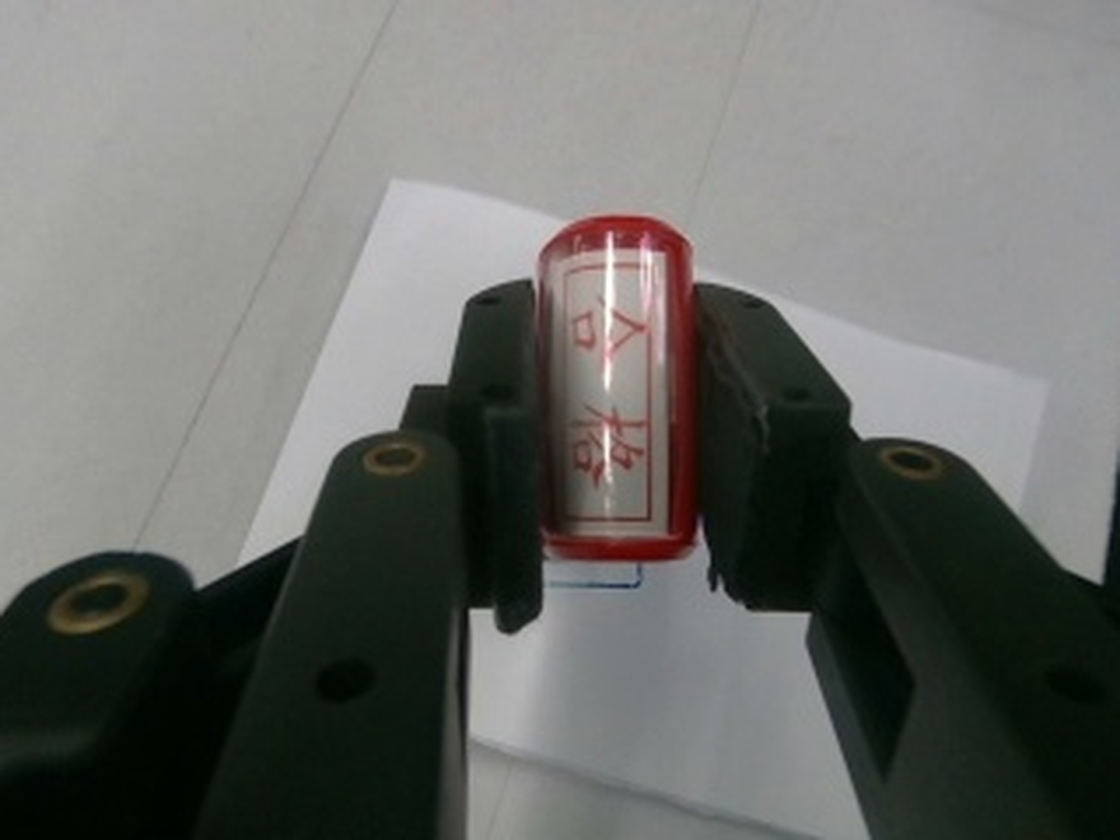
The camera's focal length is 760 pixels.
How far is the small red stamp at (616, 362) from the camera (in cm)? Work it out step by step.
Actual size ≈ 4.6 cm
Opposite edges: (616, 218), (616, 558)
Apparent size = 558 − 218 = 340 px
Distance from the camera = focal length × actual size ÷ apparent size = 760 × 4.6 ÷ 340 = 10.3 cm
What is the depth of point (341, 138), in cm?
19.0
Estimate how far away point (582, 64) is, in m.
0.197
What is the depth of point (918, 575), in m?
0.064
